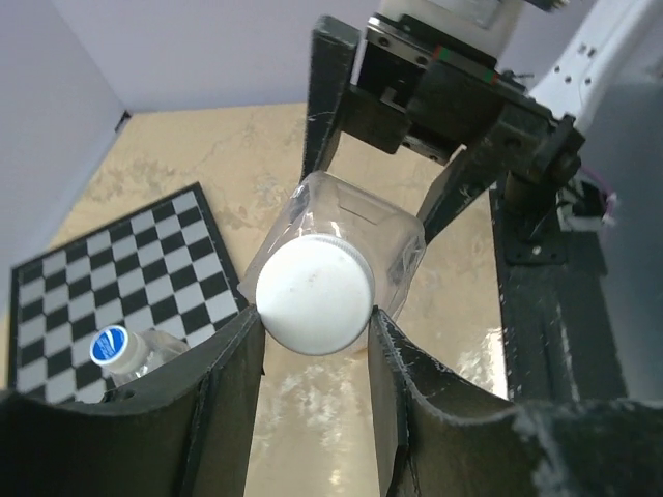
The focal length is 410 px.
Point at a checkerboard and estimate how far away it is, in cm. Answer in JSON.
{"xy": [152, 269], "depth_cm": 57.0}
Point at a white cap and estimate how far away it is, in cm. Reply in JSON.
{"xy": [316, 284], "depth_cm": 13.1}
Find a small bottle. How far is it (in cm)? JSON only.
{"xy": [127, 354], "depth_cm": 29.0}
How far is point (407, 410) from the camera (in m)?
0.07
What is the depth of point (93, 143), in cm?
80.0
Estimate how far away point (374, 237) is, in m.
0.18
